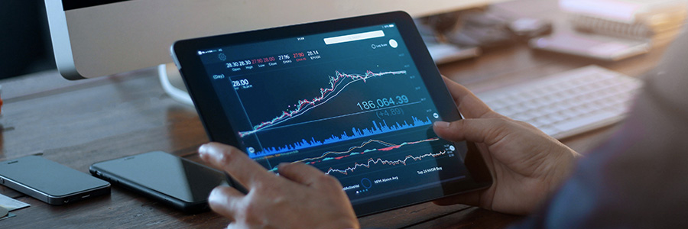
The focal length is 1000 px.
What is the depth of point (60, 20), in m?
0.978
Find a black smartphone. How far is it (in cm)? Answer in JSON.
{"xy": [163, 179], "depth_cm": 91.0}
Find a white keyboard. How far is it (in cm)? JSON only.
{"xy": [567, 101], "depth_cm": 111.2}
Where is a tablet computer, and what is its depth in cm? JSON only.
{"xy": [335, 106], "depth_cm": 85.6}
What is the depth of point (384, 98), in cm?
87.2
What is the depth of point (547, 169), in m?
0.859
